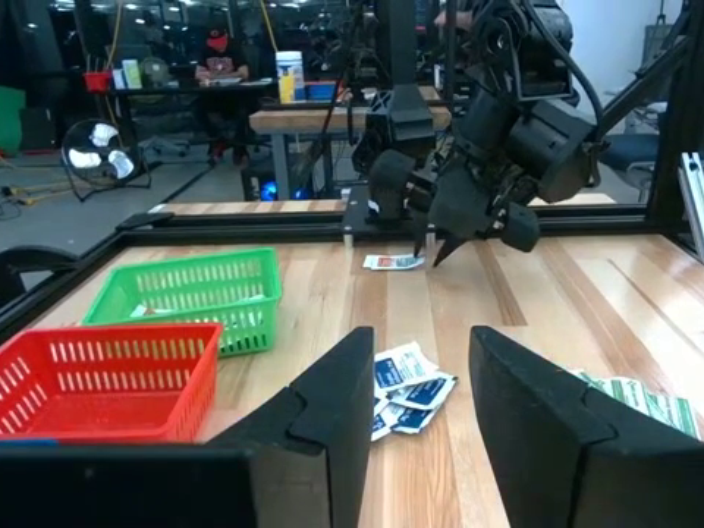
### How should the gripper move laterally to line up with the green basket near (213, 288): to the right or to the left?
Left.

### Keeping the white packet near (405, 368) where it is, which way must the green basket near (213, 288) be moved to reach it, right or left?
Right.

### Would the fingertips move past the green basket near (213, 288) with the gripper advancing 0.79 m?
Yes.

